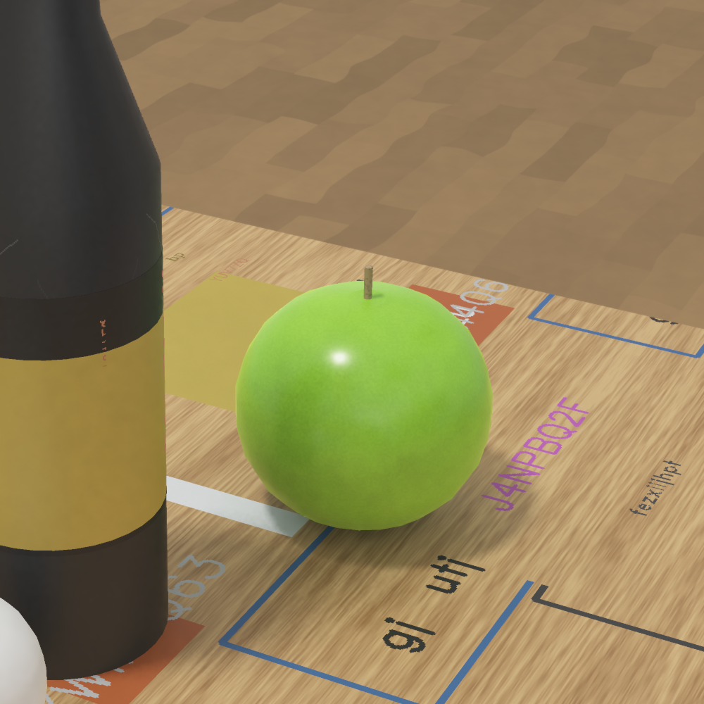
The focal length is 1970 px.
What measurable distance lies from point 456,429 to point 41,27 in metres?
0.181

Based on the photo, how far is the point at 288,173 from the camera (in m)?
2.461

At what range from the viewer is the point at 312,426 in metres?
0.567

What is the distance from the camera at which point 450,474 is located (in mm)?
581

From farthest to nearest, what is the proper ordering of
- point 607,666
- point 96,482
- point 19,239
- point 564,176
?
1. point 564,176
2. point 607,666
3. point 96,482
4. point 19,239

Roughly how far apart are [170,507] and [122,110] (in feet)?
0.561

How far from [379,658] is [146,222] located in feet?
0.470

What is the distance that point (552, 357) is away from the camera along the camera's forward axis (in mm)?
713

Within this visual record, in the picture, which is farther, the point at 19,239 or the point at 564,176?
the point at 564,176

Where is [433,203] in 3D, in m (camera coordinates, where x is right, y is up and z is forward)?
(0.099, 0.181, 2.391)

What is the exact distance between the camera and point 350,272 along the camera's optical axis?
30.44 inches

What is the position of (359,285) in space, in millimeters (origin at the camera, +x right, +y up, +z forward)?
(2, 20, 596)

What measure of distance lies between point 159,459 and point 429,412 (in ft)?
0.278

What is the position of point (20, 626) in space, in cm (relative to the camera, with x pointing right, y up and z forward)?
(-8.2, -6.8, 48.6)

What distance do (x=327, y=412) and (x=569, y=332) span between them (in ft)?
0.623

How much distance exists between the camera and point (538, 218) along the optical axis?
7.736 feet

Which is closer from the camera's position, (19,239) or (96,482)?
(19,239)

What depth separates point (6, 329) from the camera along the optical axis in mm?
487

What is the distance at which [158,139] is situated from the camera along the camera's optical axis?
100.42 inches

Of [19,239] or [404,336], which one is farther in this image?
[404,336]

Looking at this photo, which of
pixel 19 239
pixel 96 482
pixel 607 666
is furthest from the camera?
pixel 607 666

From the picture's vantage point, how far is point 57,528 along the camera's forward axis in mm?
513

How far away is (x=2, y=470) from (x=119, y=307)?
0.054 metres
